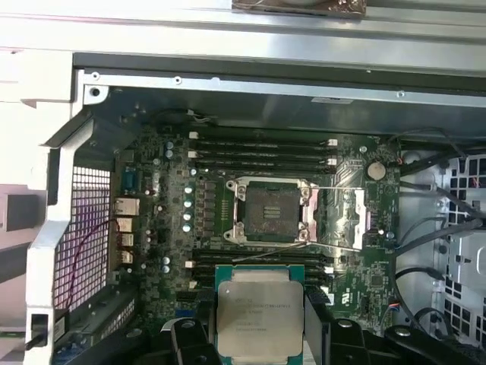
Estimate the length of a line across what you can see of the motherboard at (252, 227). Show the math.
True size: about 30.2 cm
Edge pixels: (118, 228), (397, 227)
Size in pixels = sqrt((397 - 118)^2 + (228 - 227)^2) = 279 px
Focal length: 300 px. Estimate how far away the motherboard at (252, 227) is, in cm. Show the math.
Distance from the camera = focal length * true size / size in pixels = 300 * 30.2 / 279 = 32.5 cm
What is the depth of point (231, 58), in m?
0.357
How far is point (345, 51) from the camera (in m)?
0.362
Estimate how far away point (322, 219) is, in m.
0.336
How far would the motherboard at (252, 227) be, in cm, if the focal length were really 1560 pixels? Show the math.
Distance from the camera = focal length * true size / size in pixels = 1560 * 30.2 / 279 = 168.9 cm
